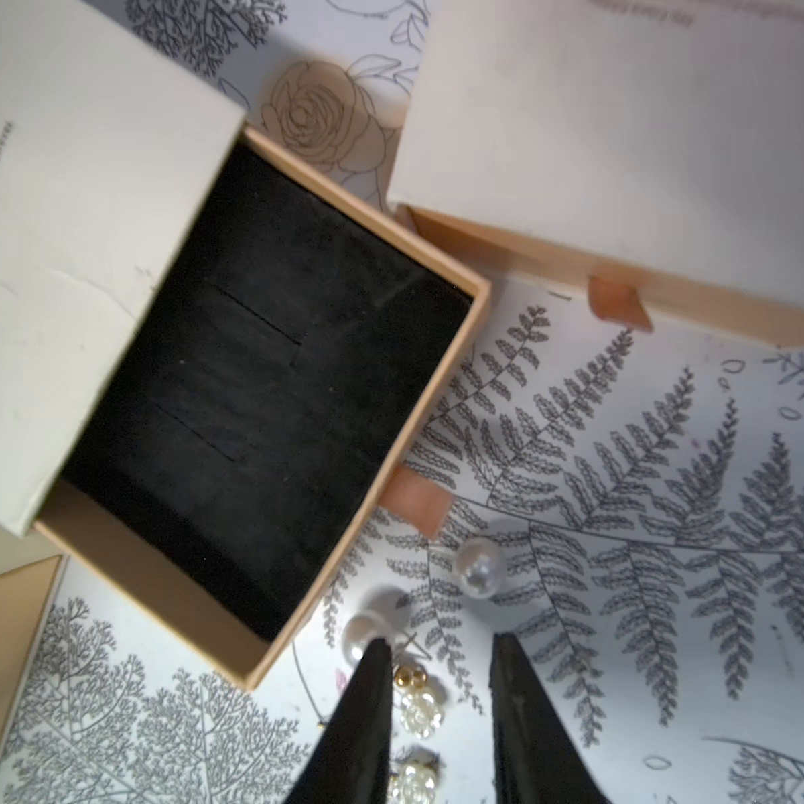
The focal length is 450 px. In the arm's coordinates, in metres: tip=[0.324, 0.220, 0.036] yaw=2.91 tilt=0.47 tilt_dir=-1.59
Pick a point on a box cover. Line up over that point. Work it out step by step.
Box cover: pixel (18, 243)
Going straight down, the gripper lands at: (449, 612)
Offset right in the picture ≈ -0.084 m
Offset up in the picture ≈ 0.081 m
Picture right, in the arm's axes = (cos(yaw), sin(yaw)) = (cos(2.91), sin(2.91)) = (-0.973, 0.230)
Picture up, in the arm's axes = (-sin(yaw), cos(yaw)) = (-0.230, -0.973)
Move = offset right * picture right + offset up * picture up = -0.084 * (-0.973, 0.230) + 0.081 * (-0.230, -0.973) = (0.063, -0.098) m
Goal = tip + move = (0.324, 0.220) + (0.063, -0.098) = (0.387, 0.122) m
Distance to move = sqrt(0.063^2 + (-0.098)^2) = 0.117 m
Lined up to begin with (within 0.02 m)? 0.117 >= 0.02, so no
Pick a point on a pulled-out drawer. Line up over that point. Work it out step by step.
Pulled-out drawer: pixel (266, 388)
Going straight down, the gripper lands at: (449, 612)
Offset right in the picture ≈ -0.038 m
Offset up in the picture ≈ 0.054 m
Picture right, in the arm's axes = (cos(yaw), sin(yaw)) = (cos(2.91), sin(2.91)) = (-0.973, 0.230)
Picture up, in the arm's axes = (-sin(yaw), cos(yaw)) = (-0.230, -0.973)
Move = offset right * picture right + offset up * picture up = -0.038 * (-0.973, 0.230) + 0.054 * (-0.230, -0.973) = (0.025, -0.061) m
Goal = tip + move = (0.324, 0.220) + (0.025, -0.061) = (0.349, 0.159) m
Distance to move = sqrt(0.025^2 + (-0.061)^2) = 0.066 m
Lined up to begin with (within 0.02 m)? 0.066 >= 0.02, so no
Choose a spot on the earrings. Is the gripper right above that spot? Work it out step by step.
Earrings: pixel (421, 707)
Going straight down, the gripper lands at: (449, 612)
Offset right in the picture ≈ -0.007 m
Offset up in the picture ≈ -0.024 m
Picture right, in the arm's axes = (cos(yaw), sin(yaw)) = (cos(2.91), sin(2.91)) = (-0.973, 0.230)
Picture up, in the arm's axes = (-sin(yaw), cos(yaw)) = (-0.230, -0.973)
Move = offset right * picture right + offset up * picture up = -0.007 * (-0.973, 0.230) + (-0.024) * (-0.230, -0.973) = (0.012, 0.022) m
Goal = tip + move = (0.324, 0.220) + (0.012, 0.022) = (0.336, 0.242) m
Distance to move = sqrt(0.012^2 + 0.022^2) = 0.025 m
Lined up (within 0.02 m)? 0.025 >= 0.02, so no
